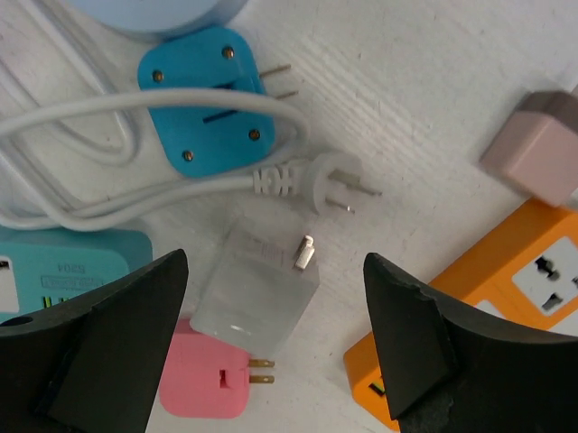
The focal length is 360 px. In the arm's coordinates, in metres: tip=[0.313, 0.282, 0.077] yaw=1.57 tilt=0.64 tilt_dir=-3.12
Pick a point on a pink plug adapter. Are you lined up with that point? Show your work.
Pink plug adapter: pixel (205, 379)
Spot straight below the gripper: (280, 225)
Offset right in the image ≈ -0.046 m
Offset up in the image ≈ -0.097 m
Image right, in the arm's axes = (cos(yaw), sin(yaw)) = (cos(1.57), sin(1.57)) = (0.001, 1.000)
Image up, in the arm's axes = (-sin(yaw), cos(yaw)) = (-1.000, 0.001)
Move = offset right × image right + offset up × image up = -0.046 × (0.001, 1.000) + (-0.097) × (-1.000, 0.001) = (0.097, -0.046) m
Goal = tip + move = (0.313, 0.282) + (0.097, -0.046) = (0.410, 0.236) m
Distance to move = √(0.097² + (-0.046)²) = 0.107 m
Lined up (within 0.02 m)? 0.107 ≥ 0.02, so no
